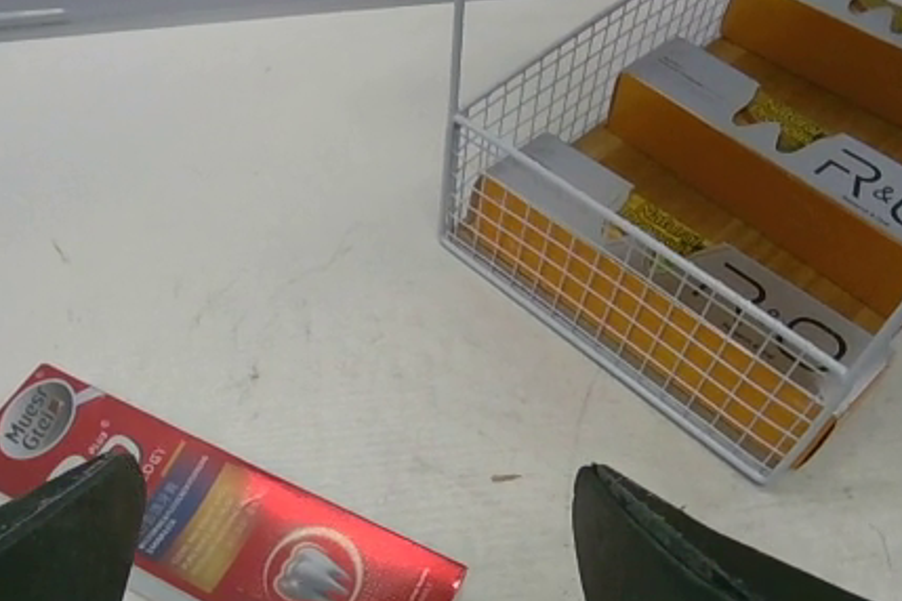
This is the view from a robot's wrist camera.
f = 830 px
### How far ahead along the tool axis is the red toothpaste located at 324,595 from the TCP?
~4.3 cm

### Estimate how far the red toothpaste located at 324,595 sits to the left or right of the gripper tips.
left: 1.6 cm

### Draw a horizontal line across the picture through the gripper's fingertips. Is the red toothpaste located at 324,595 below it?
yes

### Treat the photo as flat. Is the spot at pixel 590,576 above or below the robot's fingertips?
below

